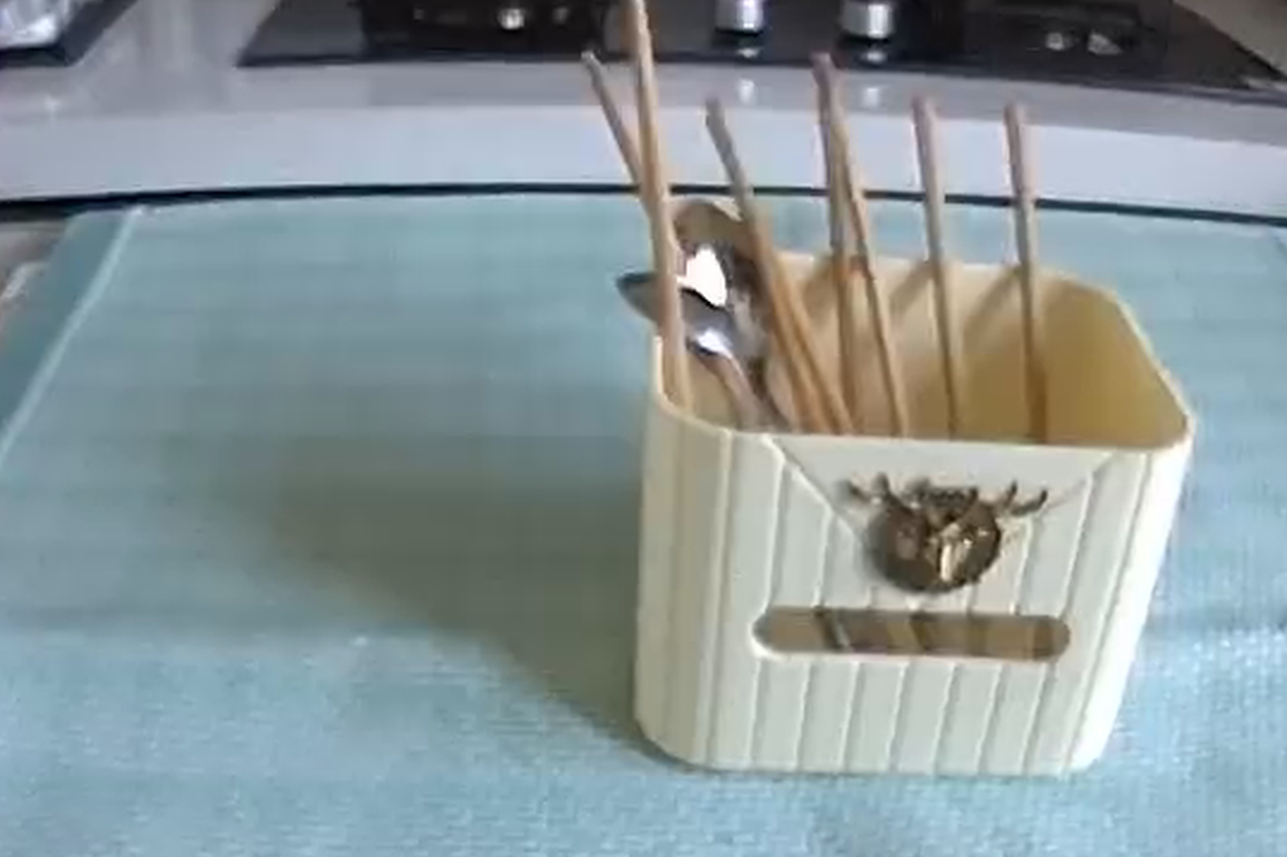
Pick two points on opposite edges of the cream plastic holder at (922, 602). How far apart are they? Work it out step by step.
Actual size ≈ 15.9 cm
Edges: (641, 510), (1172, 527)
Size in pixels = sqrt((1172 - 641)^2 + (527 - 510)^2) = 531 px
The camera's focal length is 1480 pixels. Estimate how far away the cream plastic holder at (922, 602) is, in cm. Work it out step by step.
Distance from the camera = focal length * actual size / size in pixels = 1480 * 15.9 / 531 = 44.3 cm
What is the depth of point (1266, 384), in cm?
70.1
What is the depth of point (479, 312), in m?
0.748
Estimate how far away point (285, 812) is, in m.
0.459
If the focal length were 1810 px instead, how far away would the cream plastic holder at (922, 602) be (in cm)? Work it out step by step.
Distance from the camera = focal length * actual size / size in pixels = 1810 * 15.9 / 531 = 54.2 cm
